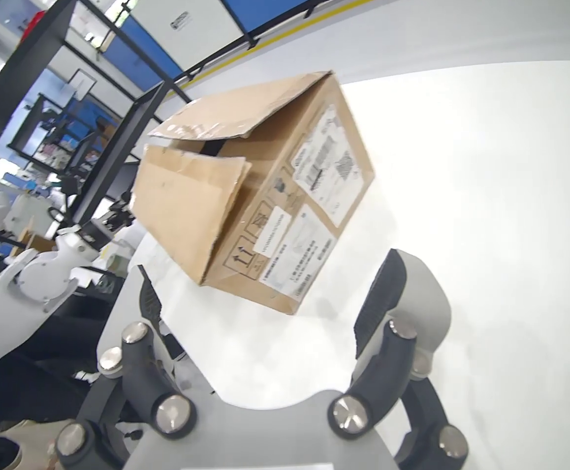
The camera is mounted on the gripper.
(1) Which of the two, the spot at pixel x=426, y=418 or the spot at pixel x=414, y=39, is further from the camera?
Solution: spot at pixel x=414, y=39
(2) What's the distance from my viewpoint to the spot at pixel x=450, y=331? Give it in inches. Digits only.
Solution: 8.8
(3) What distance is the spot at pixel x=266, y=48 from the camera at? Give it in inches. Digits only.
Solution: 96.1
(4) Depth estimate for the spot at pixel x=381, y=405, please. Give it in inches. Digits only.
Solution: 2.4
(5) The spot at pixel x=136, y=286 — depth? Give it in inches. Digits only.
Solution: 3.7
(6) What's the camera's distance to the spot at pixel x=459, y=329? Give it in inches. Digits only.
Solution: 8.7
(7) The spot at pixel x=381, y=405 is how far from the spot at pixel x=426, y=418? Give it in inches. Digits only.
Solution: 0.9
